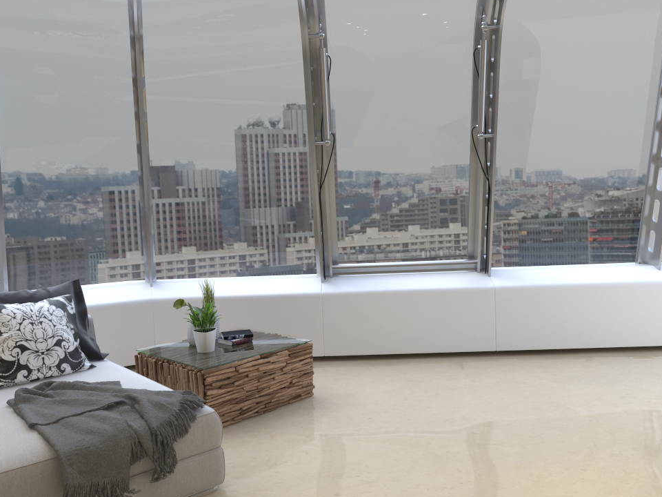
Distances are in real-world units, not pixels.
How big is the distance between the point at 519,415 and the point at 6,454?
9.70ft

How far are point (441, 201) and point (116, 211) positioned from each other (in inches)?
119

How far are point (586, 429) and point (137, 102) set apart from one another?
14.4 feet

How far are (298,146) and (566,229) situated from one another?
104 inches

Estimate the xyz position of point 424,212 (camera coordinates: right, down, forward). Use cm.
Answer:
(88, -34, 574)

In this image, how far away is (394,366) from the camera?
17.4 ft

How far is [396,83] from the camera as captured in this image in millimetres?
5338

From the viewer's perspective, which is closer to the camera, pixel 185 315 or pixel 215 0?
pixel 215 0

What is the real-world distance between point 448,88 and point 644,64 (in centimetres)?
167

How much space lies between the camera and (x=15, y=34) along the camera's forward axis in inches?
189

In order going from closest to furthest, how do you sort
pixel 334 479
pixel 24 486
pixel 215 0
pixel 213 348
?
pixel 24 486, pixel 334 479, pixel 213 348, pixel 215 0

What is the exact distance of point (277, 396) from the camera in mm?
4313

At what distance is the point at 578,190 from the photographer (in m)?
5.62

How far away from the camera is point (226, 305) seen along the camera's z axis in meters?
5.54

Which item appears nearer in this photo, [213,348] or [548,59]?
[213,348]

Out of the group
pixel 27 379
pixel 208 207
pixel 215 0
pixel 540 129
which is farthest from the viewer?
pixel 208 207

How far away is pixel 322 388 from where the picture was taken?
476 cm

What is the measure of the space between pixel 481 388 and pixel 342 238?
2.00m

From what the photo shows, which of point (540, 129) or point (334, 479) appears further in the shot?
point (540, 129)

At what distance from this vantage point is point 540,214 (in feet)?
18.8

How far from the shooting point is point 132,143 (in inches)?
219

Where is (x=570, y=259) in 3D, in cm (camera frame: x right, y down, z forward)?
(231, 11, 587)

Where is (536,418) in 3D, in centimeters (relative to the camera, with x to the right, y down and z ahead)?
(132, 109, 392)
